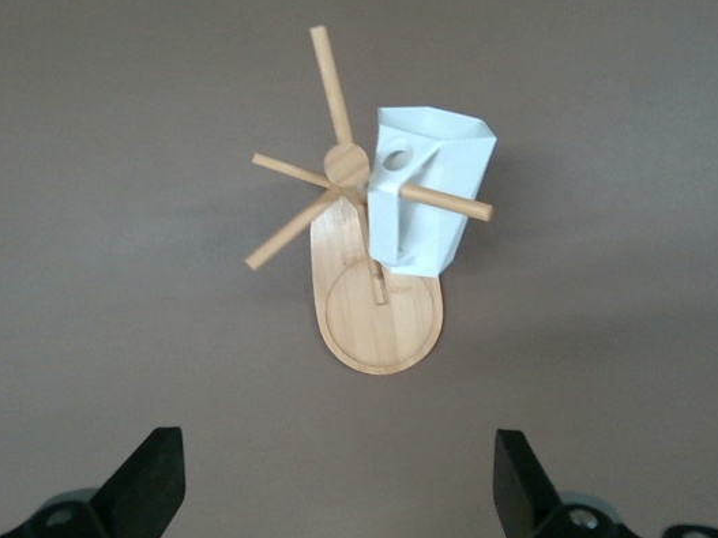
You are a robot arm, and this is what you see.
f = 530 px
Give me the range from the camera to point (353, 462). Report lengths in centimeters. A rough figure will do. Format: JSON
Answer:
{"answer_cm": 59}
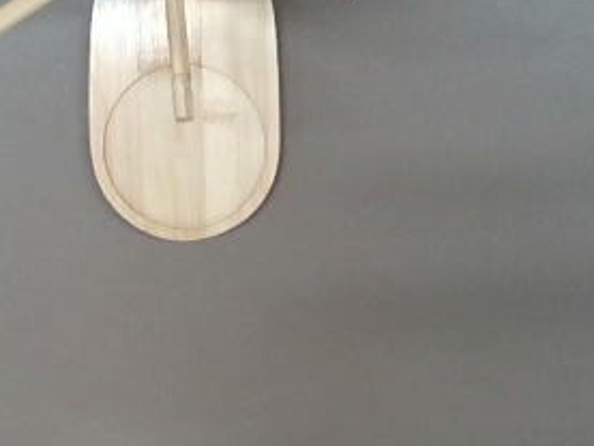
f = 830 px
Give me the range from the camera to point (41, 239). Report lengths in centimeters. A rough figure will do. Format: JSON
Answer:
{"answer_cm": 61}
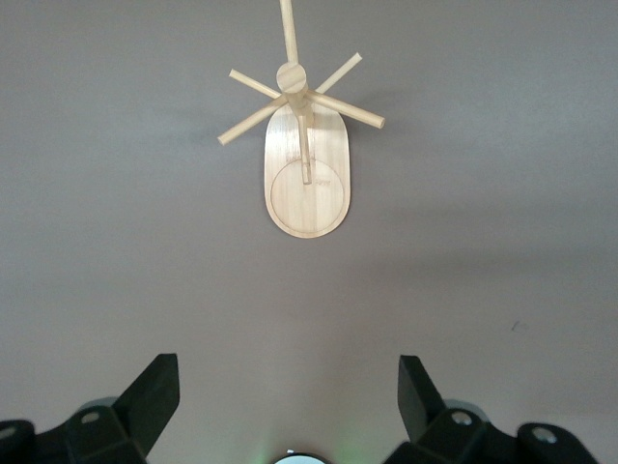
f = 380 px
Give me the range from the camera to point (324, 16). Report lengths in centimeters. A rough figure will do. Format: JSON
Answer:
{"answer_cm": 56}
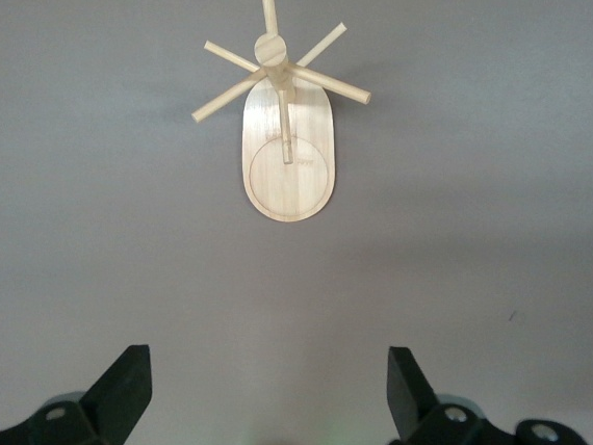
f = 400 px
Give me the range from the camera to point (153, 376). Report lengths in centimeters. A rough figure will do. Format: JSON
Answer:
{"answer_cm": 68}
